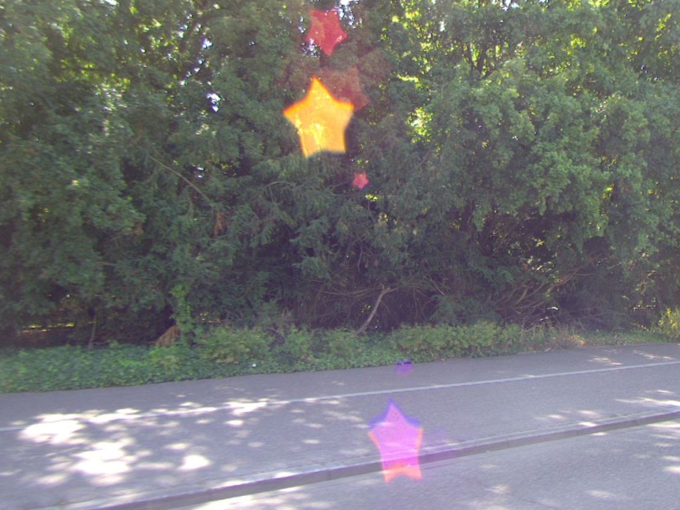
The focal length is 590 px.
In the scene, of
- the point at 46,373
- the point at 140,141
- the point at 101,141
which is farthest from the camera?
the point at 140,141

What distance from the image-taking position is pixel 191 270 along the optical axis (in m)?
9.80

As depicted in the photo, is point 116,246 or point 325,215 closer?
point 116,246

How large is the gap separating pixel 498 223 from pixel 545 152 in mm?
6501

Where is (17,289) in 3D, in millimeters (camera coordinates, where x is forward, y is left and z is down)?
(9288, 4834, 499)

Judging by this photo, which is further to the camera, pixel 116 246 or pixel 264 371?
pixel 116 246

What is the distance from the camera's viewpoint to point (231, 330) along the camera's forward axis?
10.4m

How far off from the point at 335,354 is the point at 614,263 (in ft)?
30.9

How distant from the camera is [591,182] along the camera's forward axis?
12992mm

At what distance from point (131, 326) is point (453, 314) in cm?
703

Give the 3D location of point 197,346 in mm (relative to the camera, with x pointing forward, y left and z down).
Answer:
(9292, 2184, 1362)

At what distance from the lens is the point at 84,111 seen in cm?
951

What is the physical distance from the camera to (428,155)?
1094 cm

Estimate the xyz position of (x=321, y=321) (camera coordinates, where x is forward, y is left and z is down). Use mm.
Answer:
(16244, 474, 1733)

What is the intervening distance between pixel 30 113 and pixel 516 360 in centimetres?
971

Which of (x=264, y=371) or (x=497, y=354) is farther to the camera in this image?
(x=497, y=354)

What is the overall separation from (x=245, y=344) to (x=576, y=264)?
9177 millimetres

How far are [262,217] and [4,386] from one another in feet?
15.4

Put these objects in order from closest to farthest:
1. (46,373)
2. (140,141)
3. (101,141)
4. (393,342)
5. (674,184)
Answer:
1. (46,373)
2. (101,141)
3. (140,141)
4. (393,342)
5. (674,184)

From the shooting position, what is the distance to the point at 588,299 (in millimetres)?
15369

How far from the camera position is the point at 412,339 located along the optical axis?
10.5 metres

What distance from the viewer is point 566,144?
11.3 metres

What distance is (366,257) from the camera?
42.6 feet
